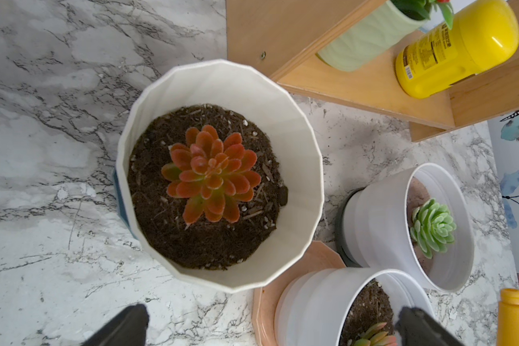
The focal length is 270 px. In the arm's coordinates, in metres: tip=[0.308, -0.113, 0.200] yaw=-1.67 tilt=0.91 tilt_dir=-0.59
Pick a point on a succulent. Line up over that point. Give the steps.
Succulent: pixel (211, 174)
Spot straight below the gripper: (167, 279)
Gap right in the image ≈ -0.001 m
Gap up in the image ≈ 0.068 m
Image right, in the arm's axes = (cos(yaw), sin(yaw)) = (cos(-1.67), sin(-1.67)) = (-0.099, -0.995)
Image up, in the arm's axes = (-sin(yaw), cos(yaw)) = (0.995, -0.099)
Move = gap right × image right + gap up × image up = -0.001 × (-0.099, -0.995) + 0.068 × (0.995, -0.099) = (0.068, -0.006) m
Target = tip + move = (0.308, -0.113) + (0.068, -0.006) = (0.376, -0.119) m
Length of the move = √(0.068² + (-0.006)²) = 0.068 m
Lined up to begin with (within 0.02 m)? 0.068 ≥ 0.02, so no
